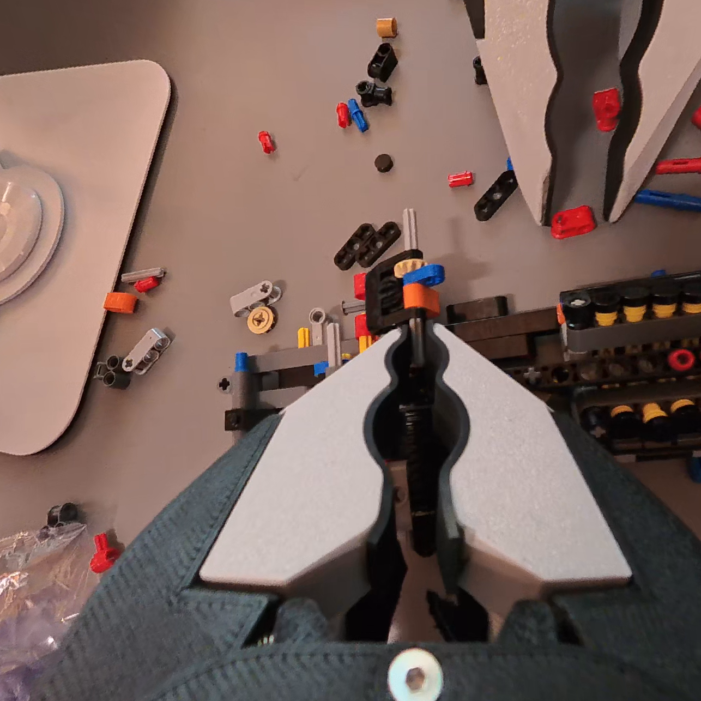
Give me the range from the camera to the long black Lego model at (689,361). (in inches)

Approx. 4.1 inches

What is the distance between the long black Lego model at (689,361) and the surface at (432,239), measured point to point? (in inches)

Approx. 4.3 inches

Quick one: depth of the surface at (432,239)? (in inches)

Approx. 7.3 inches

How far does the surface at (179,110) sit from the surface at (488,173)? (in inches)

Approx. 7.1 inches

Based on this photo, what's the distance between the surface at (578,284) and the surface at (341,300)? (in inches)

Approx. 3.8 inches

